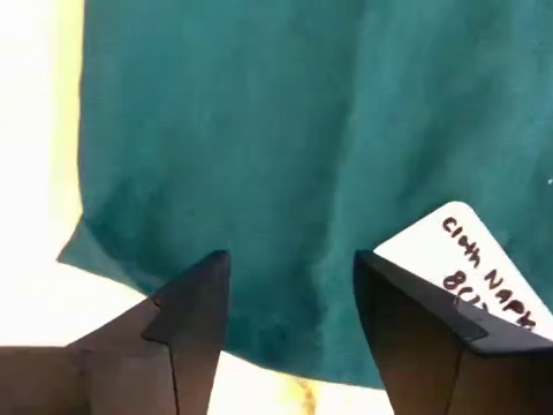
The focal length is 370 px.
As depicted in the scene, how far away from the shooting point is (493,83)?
0.122 m

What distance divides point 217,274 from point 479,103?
10.2cm

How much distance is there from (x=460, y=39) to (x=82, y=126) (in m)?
0.136

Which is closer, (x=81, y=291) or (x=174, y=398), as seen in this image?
(x=174, y=398)

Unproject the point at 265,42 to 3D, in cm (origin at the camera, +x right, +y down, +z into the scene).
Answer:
(-0.4, -5.8, 13.1)

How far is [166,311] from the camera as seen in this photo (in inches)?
2.65

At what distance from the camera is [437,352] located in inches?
2.56

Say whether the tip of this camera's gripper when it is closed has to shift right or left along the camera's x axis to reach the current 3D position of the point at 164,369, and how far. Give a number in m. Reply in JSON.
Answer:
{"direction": "left", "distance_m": 0.025}

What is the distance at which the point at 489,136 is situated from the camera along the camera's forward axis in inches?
4.88

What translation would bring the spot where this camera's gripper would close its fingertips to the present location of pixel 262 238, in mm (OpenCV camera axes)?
(-13, -8, 27)

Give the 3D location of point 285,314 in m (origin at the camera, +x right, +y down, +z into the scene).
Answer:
(0.003, 0.039, 0.137)

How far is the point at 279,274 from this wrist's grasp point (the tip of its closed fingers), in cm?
2.9

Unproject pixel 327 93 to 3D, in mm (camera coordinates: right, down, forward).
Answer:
(18, -39, 130)

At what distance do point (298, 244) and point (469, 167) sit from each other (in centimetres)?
6.3

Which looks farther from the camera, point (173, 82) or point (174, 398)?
point (173, 82)

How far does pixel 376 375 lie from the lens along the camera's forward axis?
5.26 inches

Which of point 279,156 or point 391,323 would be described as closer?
point 391,323

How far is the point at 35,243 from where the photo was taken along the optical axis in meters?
0.151

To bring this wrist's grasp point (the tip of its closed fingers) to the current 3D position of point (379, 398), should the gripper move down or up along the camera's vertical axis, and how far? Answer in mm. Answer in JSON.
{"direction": "down", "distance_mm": 50}

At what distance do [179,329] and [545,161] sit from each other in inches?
4.97

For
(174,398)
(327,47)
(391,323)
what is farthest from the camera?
(327,47)

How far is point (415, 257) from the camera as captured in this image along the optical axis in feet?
0.426

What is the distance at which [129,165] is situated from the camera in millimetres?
137

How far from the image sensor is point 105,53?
134mm

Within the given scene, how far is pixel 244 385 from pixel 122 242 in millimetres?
72

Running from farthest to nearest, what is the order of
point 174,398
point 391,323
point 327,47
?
point 327,47, point 391,323, point 174,398

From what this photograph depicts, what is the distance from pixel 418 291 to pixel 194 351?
47 millimetres
